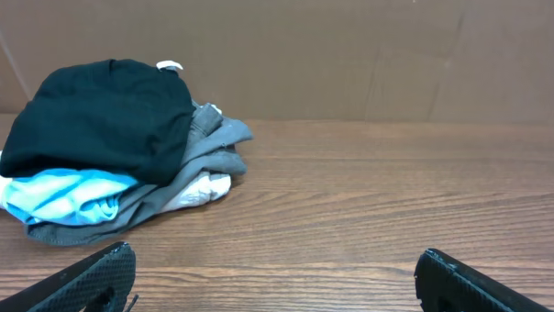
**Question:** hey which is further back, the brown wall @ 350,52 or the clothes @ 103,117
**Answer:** The brown wall is farther.

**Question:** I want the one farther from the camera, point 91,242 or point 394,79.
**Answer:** I'd go with point 394,79.

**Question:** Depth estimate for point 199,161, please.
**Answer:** The depth is 13.6 in.

